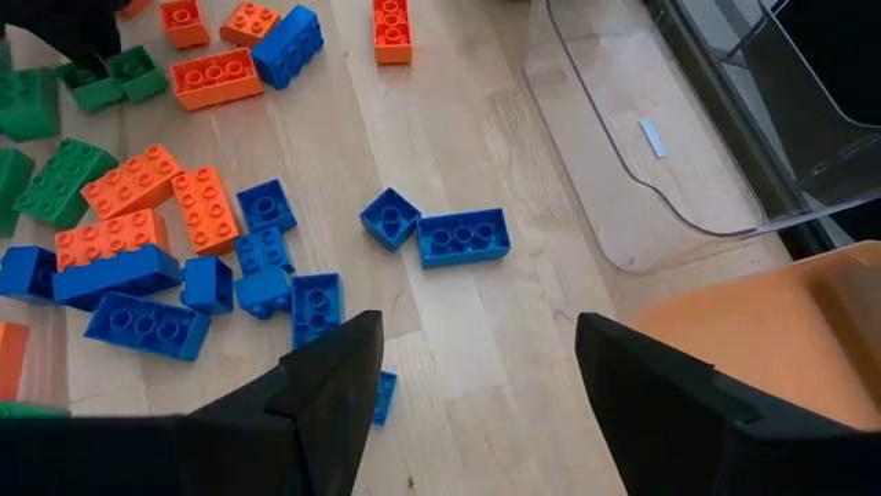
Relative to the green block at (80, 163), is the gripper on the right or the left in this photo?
right

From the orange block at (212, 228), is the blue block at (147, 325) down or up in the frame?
down

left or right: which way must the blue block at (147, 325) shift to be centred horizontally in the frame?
right

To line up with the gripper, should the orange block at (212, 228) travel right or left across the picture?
right

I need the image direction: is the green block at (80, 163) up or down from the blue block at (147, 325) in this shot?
up

